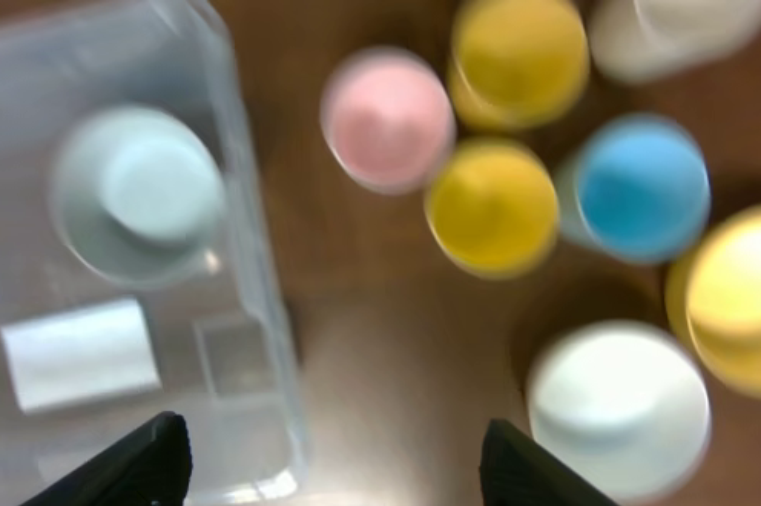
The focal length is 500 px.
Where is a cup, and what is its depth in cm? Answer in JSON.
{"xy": [491, 204], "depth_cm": 33.2}
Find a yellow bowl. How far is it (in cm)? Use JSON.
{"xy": [747, 282], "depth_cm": 37.1}
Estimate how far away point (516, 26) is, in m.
0.308
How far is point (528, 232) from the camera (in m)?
0.312
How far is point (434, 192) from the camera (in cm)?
31.6
